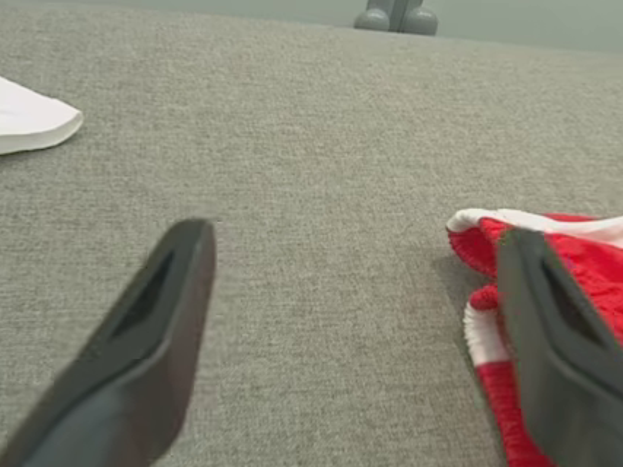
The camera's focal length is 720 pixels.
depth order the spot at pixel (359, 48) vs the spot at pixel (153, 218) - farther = the spot at pixel (359, 48)
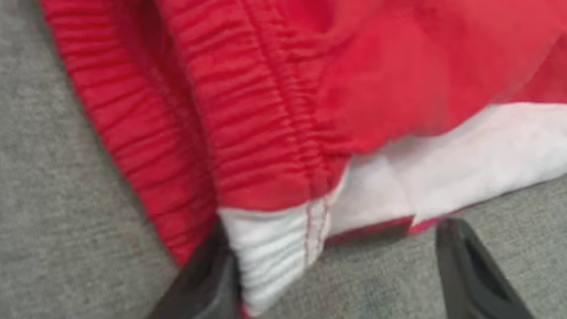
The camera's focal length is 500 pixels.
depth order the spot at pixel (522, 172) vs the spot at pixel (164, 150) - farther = the spot at pixel (522, 172)
